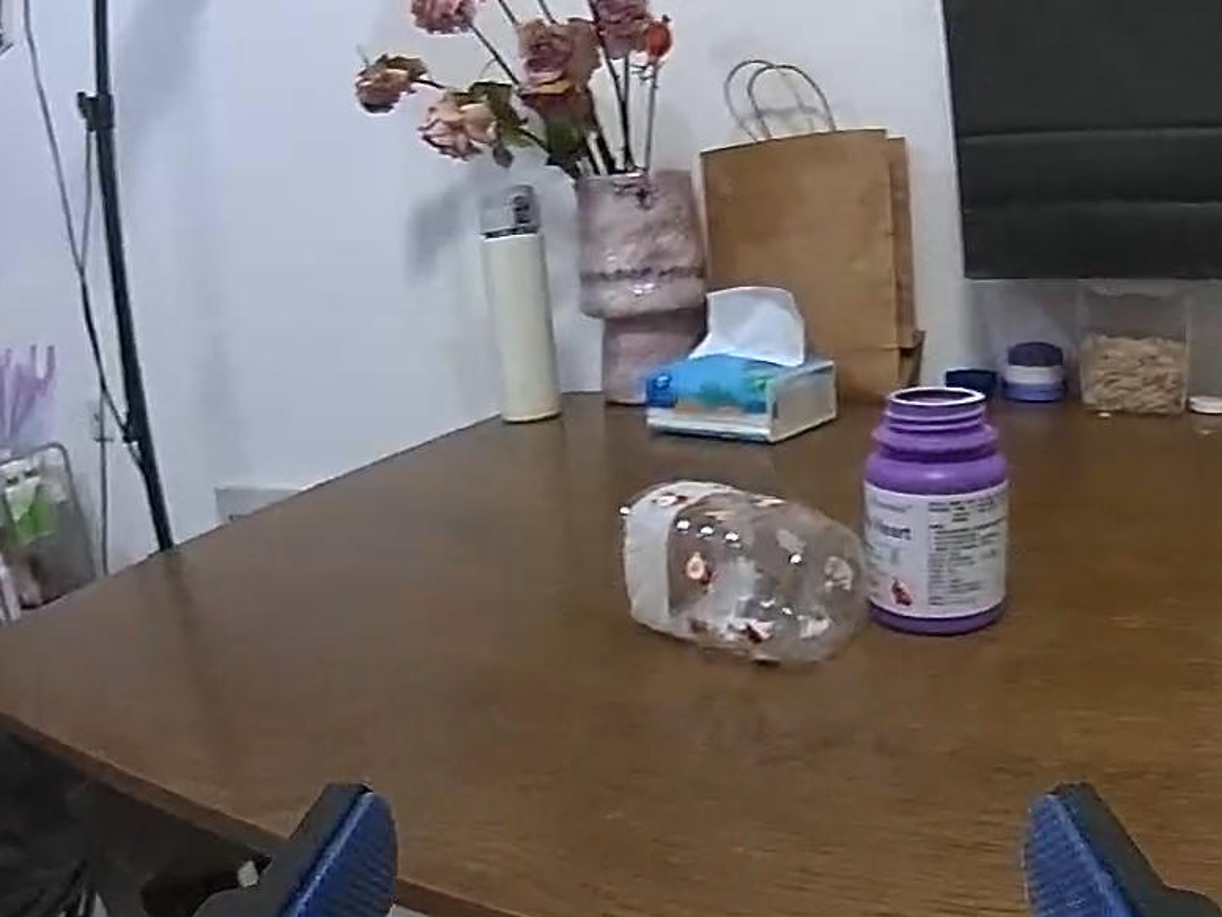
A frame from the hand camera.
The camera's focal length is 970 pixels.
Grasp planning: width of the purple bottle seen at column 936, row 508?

around 6.2 cm

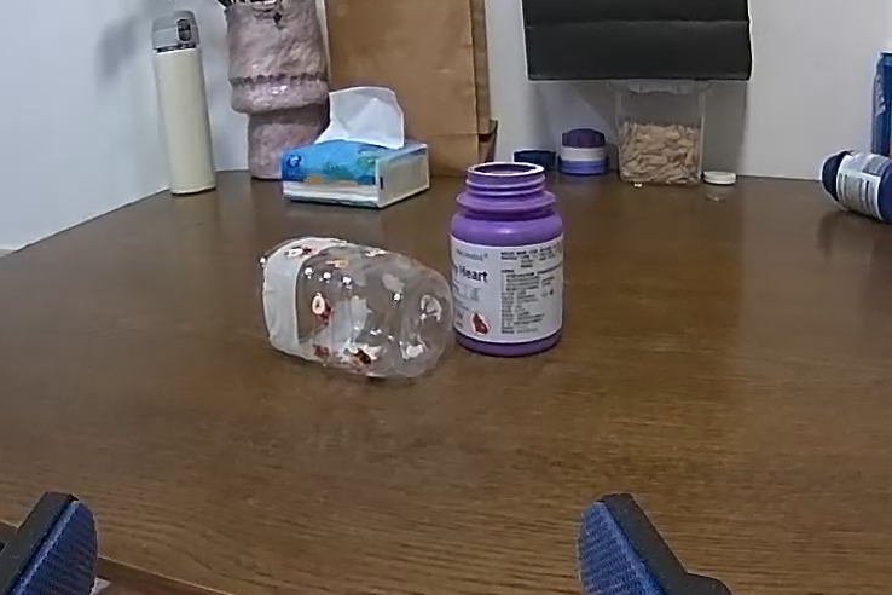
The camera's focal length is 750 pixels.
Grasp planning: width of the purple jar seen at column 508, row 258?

around 6.1 cm

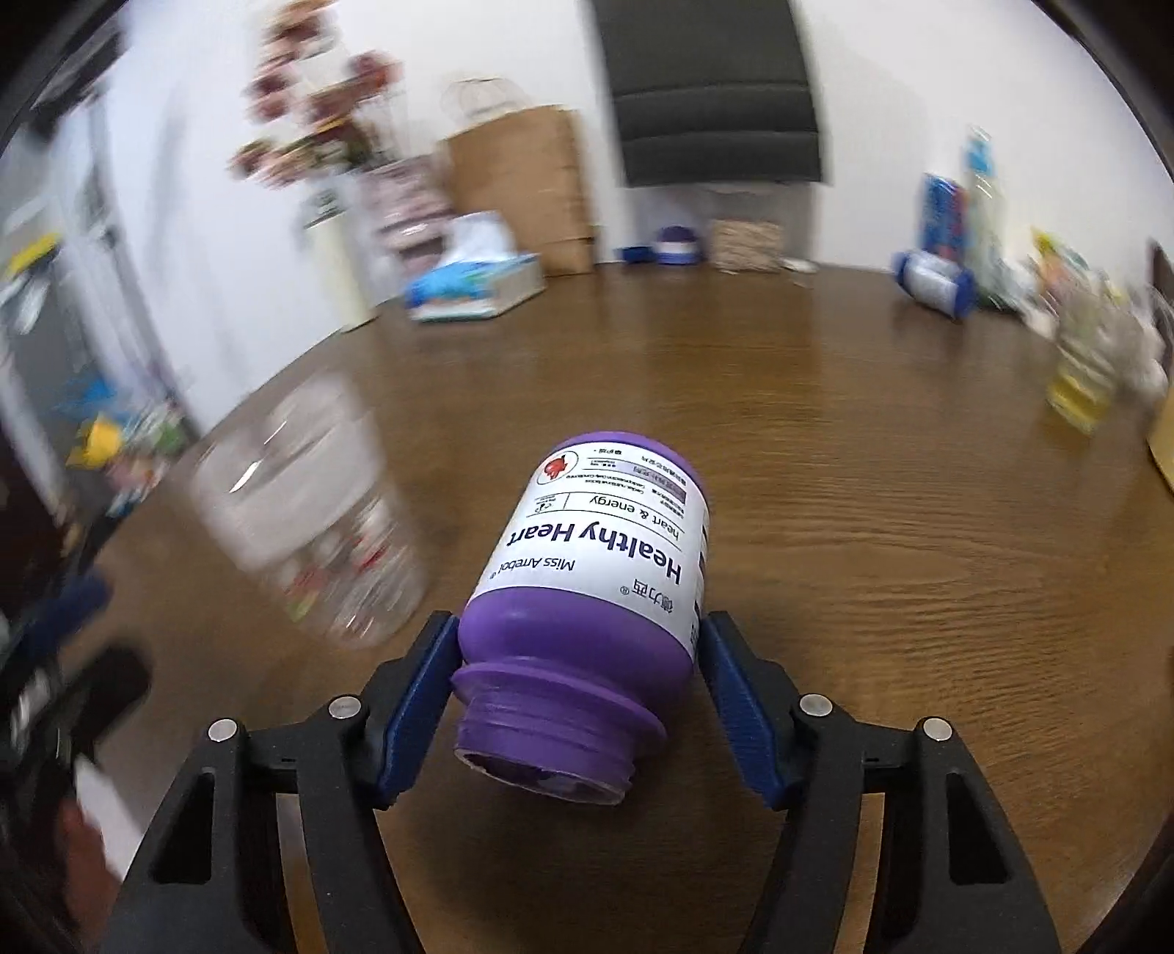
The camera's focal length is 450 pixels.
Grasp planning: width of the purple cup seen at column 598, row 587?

around 5.5 cm

